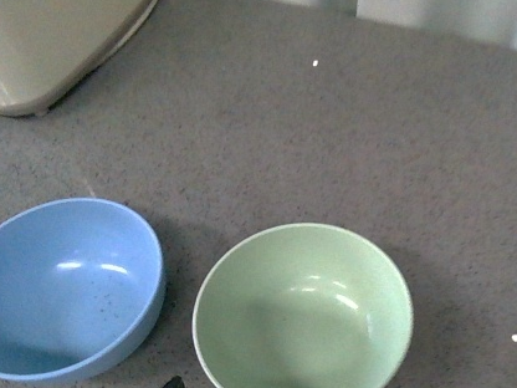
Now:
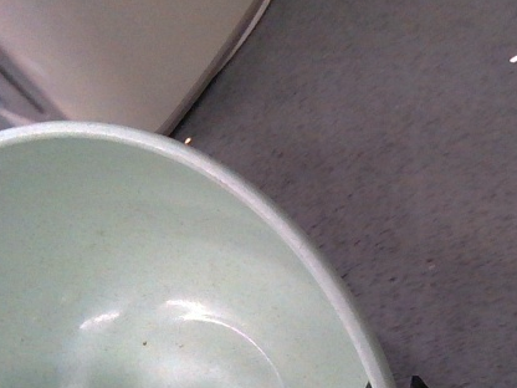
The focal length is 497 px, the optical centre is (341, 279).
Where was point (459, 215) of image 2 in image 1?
[266, 153]
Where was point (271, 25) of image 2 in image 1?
[145, 36]
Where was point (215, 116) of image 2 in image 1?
[96, 92]
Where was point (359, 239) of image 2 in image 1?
[196, 167]
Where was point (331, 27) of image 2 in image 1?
[189, 39]
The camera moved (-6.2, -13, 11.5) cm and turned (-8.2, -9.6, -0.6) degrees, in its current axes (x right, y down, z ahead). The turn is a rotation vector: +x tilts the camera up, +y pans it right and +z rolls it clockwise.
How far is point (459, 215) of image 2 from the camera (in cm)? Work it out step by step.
In image 1: (266, 153)
Lens distortion: small
Corrected for the turn = (266, 153) rotated by (8.2, 9.6, 0.6) degrees = (350, 75)
Disparity in y = 75 - 215 = -140 px
Pixels from centre = 75 - 279 = -204 px
Depth = (focal length × move down - pixels from centre × move ahead) / disparity = (497 × (-13) - (-204) × 11.5) / (-140) = (-6461 - (-2346)) / (-140) = -4115 / (-140) = 29.4 cm
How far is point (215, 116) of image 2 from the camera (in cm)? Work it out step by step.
In image 1: (96, 92)
Lens distortion: small
Corrected for the turn = (96, 92) rotated by (8.2, 9.6, 0.6) degrees = (183, 19)
Disparity in y = 19 - 116 = -97 px
Pixels from centre = 19 - 279 = -260 px
Depth = (focal length × move down - pixels from centre × move ahead) / disparity = (497 × (-13) - (-260) × 11.5) / (-97) = (-6461 - (-2990)) / (-97) = -3471 / (-97) = 35.8 cm
